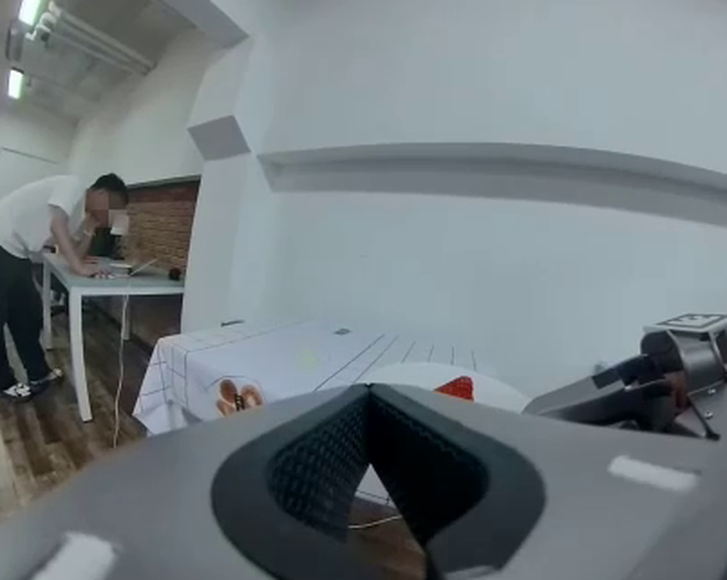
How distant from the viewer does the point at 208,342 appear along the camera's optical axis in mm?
637

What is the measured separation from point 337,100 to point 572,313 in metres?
1.273

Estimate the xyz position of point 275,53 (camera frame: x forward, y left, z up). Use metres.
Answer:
(1.112, 0.489, 1.249)

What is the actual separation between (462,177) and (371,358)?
2.501 ft

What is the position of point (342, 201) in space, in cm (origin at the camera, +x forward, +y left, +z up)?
(118.3, 9.6, 39.8)

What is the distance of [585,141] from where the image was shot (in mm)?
654

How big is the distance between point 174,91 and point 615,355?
3263mm

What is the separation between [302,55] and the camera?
3.551 feet

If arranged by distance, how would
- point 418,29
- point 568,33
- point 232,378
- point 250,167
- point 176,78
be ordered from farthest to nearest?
1. point 176,78
2. point 250,167
3. point 418,29
4. point 568,33
5. point 232,378

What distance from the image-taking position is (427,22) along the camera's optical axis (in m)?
0.828

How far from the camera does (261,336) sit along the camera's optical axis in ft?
2.479

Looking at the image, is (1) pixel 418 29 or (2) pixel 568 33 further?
(1) pixel 418 29

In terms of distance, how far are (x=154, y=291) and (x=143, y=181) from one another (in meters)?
1.156

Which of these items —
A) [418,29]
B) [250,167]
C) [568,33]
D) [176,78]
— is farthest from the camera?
[176,78]

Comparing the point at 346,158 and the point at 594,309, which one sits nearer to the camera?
the point at 594,309

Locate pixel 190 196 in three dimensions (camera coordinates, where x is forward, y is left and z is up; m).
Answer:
(1.700, 1.240, 0.643)

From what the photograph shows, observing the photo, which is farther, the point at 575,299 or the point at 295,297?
the point at 295,297

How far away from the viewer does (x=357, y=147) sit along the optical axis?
996 mm

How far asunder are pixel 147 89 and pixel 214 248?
94.65 inches

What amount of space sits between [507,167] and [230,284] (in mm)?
1298

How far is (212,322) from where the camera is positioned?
128.1 centimetres

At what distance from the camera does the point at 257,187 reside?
1252 millimetres

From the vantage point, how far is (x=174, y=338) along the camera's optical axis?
60.2 cm
